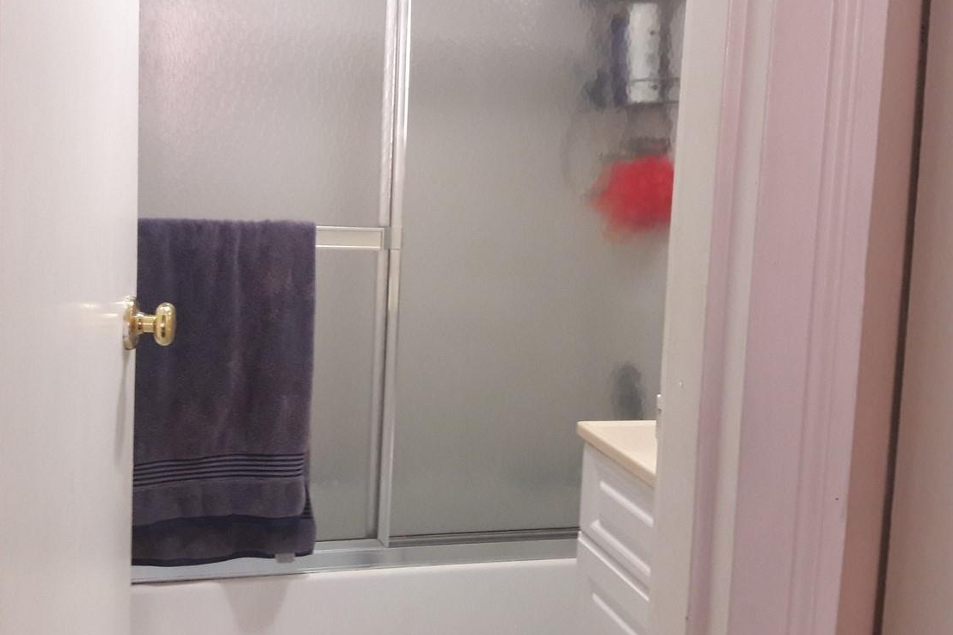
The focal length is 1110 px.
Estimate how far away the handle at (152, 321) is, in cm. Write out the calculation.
Endpoints: (123, 324), (176, 324)
Actual span ≈ 6.9 cm
Apparent span = 176 - 123 = 53 px
Distance from the camera = focal length × actual span / apparent span = 1110 × 6.9 / 53 = 144.5 cm
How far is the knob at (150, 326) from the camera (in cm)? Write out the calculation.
Endpoints: (123, 324), (176, 324)
Actual span ≈ 7.0 cm
Apparent span = 176 - 123 = 53 px
Distance from the camera = focal length × actual span / apparent span = 1110 × 7.0 / 53 = 146.6 cm
